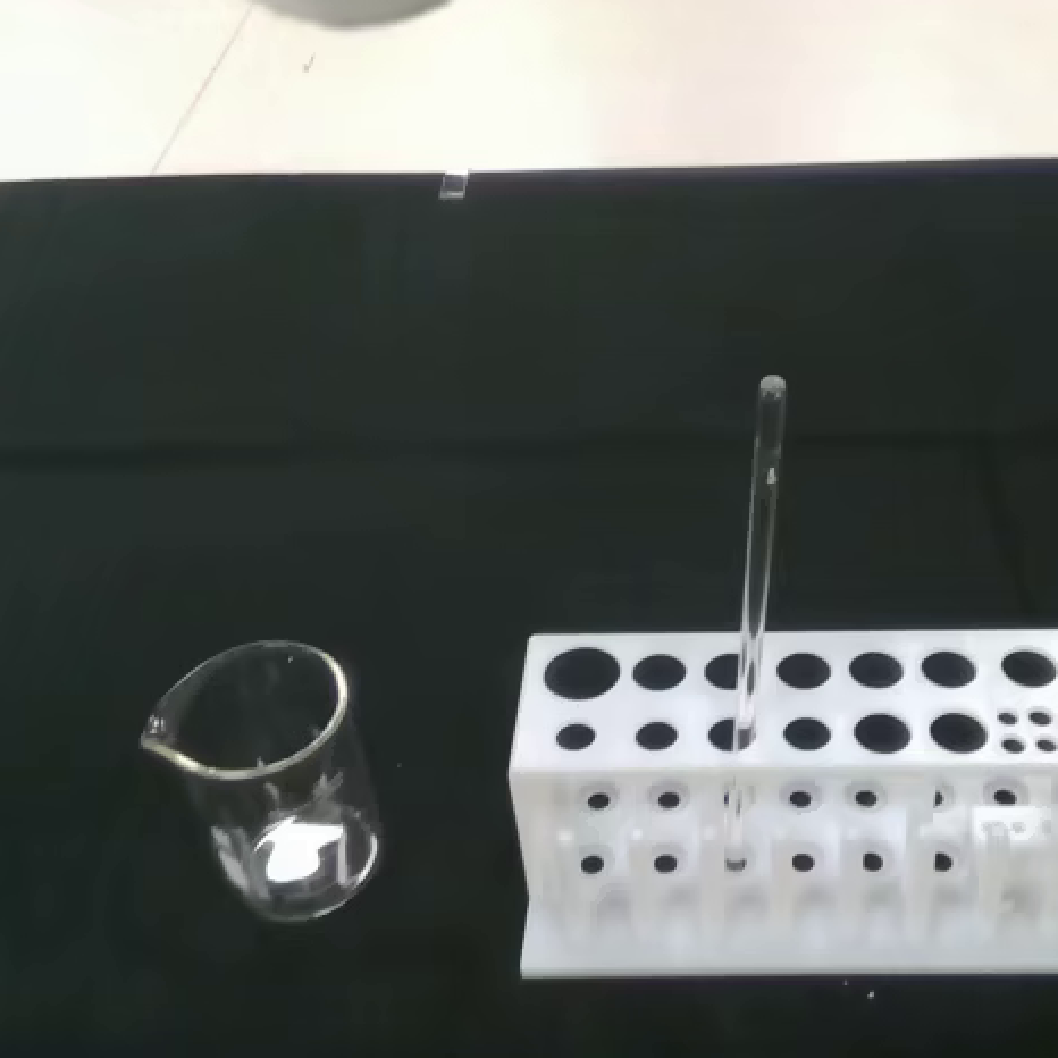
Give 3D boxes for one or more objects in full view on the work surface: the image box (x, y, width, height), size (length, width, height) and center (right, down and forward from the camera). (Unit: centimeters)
- glass beaker: [141, 643, 240, 279]; [7.0, 6.8, 9.7]; [-9.7, 10.3, 57.7] cm

